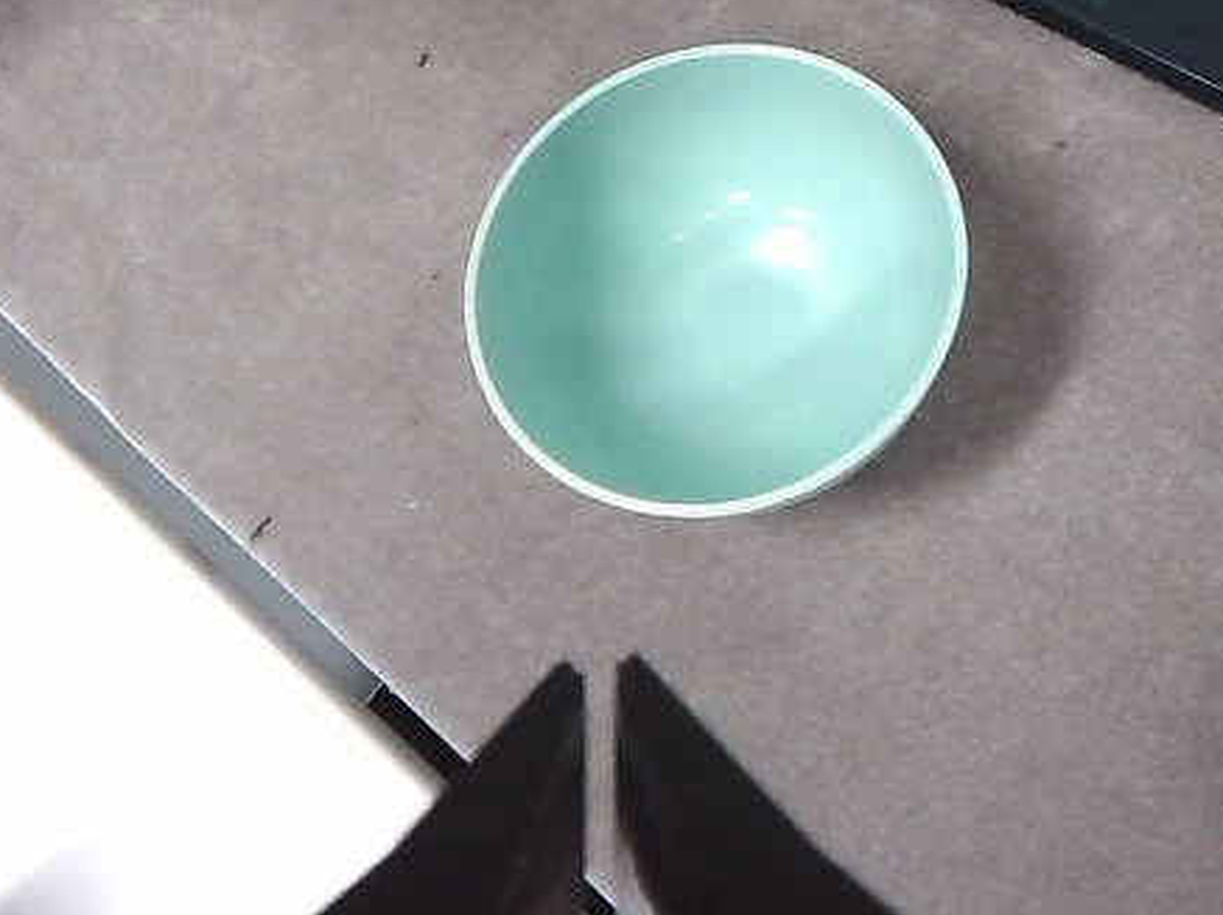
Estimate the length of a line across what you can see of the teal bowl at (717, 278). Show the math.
Physical size ≈ 12.2 cm
Opposite edges: (468, 281), (964, 281)
Size in the image = 964 − 468 = 496 px
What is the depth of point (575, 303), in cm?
34.7
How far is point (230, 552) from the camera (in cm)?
37.8
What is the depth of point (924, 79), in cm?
35.7
